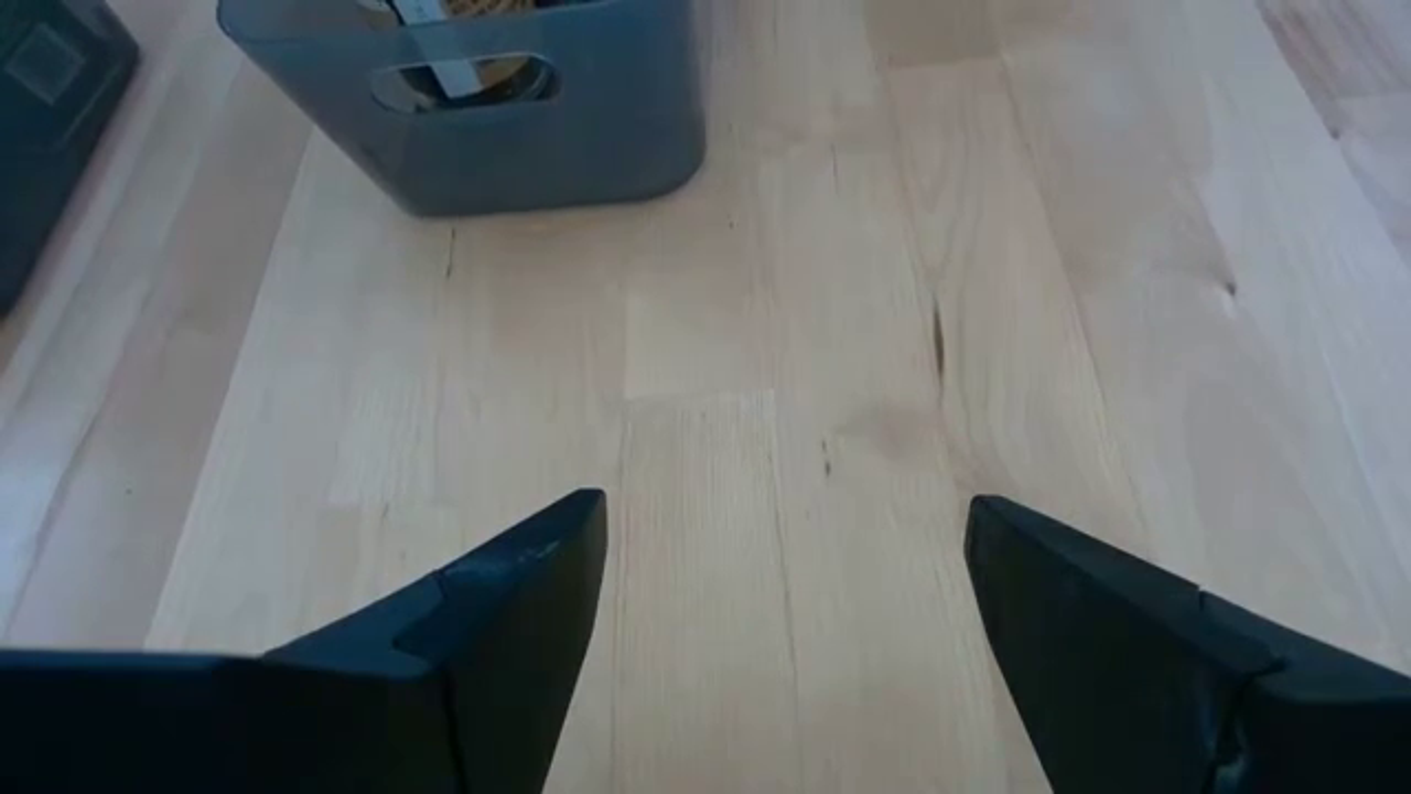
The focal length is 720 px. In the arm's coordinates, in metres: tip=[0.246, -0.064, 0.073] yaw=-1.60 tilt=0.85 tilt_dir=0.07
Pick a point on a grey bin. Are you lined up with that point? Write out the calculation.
Grey bin: at (600, 144)
Spot straight below the gripper: (789, 636)
Offset right in the image ≈ -0.050 m
Offset up in the image ≈ 0.144 m
Image right, in the arm's axes = (cos(yaw), sin(yaw)) = (cos(-1.60), sin(-1.60)) = (-0.029, -1.000)
Image up, in the arm's axes = (-sin(yaw), cos(yaw)) = (1.000, -0.029)
Move = offset right × image right + offset up × image up = -0.050 × (-0.029, -1.000) + 0.144 × (1.000, -0.029) = (0.145, 0.046) m
Target = tip + move = (0.246, -0.064) + (0.145, 0.046) = (0.391, -0.018) m
Length of the move = √(0.145² + 0.046²) = 0.152 m
Lined up (within 0.02 m)? 0.152 ≥ 0.02, so no
